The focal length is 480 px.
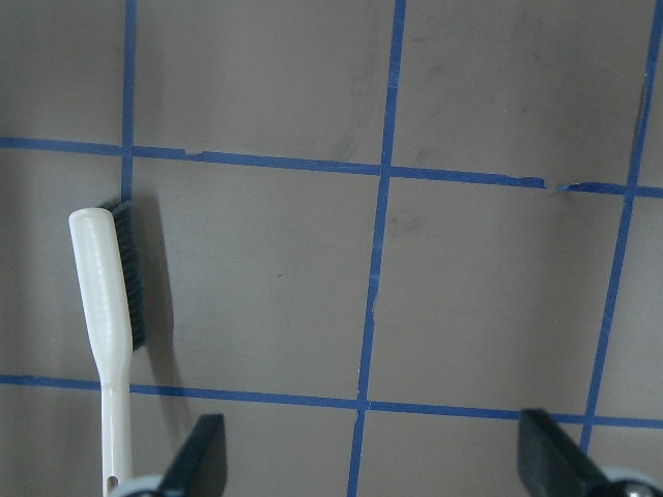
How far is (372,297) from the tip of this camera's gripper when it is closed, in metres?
0.316

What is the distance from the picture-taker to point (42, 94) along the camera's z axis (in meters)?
0.442

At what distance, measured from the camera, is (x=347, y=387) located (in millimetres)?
489

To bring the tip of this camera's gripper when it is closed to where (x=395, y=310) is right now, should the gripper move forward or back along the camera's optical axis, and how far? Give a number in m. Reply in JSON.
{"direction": "forward", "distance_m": 0.317}

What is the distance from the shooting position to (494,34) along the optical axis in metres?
0.436

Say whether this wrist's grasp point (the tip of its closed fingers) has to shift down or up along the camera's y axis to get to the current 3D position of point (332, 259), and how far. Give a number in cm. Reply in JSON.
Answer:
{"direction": "up", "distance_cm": 4.6}

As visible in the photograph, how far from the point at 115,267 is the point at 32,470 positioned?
0.268m

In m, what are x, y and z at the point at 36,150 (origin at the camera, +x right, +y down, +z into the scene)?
(-0.285, -0.090, 0.451)

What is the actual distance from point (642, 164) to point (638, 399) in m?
0.241

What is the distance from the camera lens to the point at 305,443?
499 millimetres

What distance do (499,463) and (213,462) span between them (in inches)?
17.98

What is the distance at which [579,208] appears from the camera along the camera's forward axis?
461mm

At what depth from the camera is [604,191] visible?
0.459 m

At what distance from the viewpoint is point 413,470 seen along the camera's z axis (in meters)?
0.504

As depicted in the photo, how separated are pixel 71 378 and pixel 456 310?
396 millimetres

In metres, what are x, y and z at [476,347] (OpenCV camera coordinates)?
(0.139, 0.103, 0.483)

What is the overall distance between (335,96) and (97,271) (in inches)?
10.31

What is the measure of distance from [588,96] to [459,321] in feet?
0.803

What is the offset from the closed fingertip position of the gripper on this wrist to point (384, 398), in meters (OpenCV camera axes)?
(0.038, 0.097, 0.331)

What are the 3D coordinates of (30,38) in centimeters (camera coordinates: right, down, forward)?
(-28.0, -18.9, 43.4)

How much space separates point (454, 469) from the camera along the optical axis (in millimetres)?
504

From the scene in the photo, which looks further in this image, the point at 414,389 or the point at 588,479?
the point at 414,389

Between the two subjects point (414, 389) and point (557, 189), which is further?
point (414, 389)

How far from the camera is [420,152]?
17.81 inches
